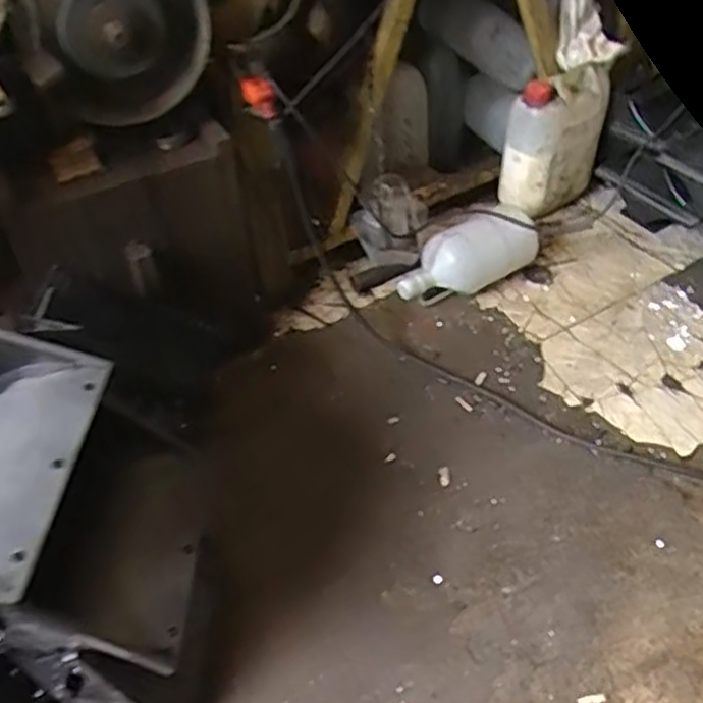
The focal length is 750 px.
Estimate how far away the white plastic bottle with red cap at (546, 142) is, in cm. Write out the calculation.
Edge pixels: (588, 68), (560, 207)
Real size ≈ 27.5 cm
Apparent size = √((588 − 560)² + (207 − 68)²) = 142 px
Distance from the camera = focal length × real size / apparent size = 750 × 27.5 / 142 = 145.2 cm
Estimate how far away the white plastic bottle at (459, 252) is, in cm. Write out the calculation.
Edge pixels: (397, 292), (532, 220)
Real size ≈ 26.7 cm
Apparent size = √((532 − 397)² + (292 − 220)²) = 153 px
Distance from the camera = focal length × real size / apparent size = 750 × 26.7 / 153 = 130.9 cm
